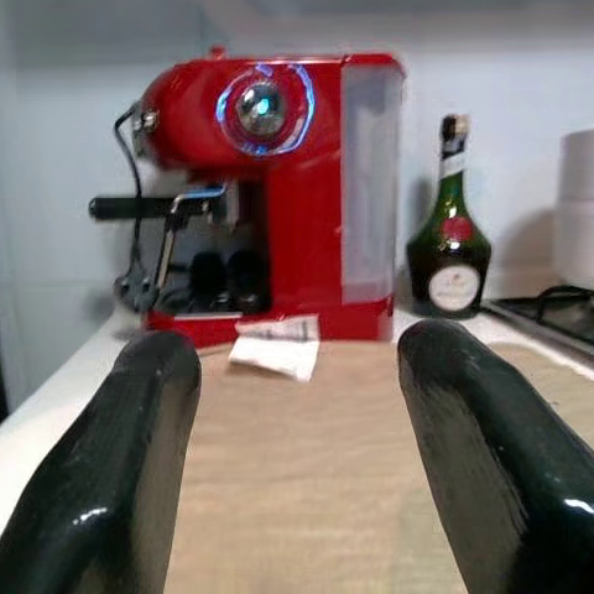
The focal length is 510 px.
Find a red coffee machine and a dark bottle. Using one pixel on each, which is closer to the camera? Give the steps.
Red coffee machine: pixel (282, 142), depth ≈ 43.5 cm
Dark bottle: pixel (449, 250), depth ≈ 57.0 cm
Compare the depths: 43.5 < 57.0
Closer: red coffee machine
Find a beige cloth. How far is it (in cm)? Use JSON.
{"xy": [305, 498], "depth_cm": 25.0}
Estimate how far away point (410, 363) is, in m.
0.094
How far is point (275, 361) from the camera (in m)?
0.415
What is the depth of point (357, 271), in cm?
47.1
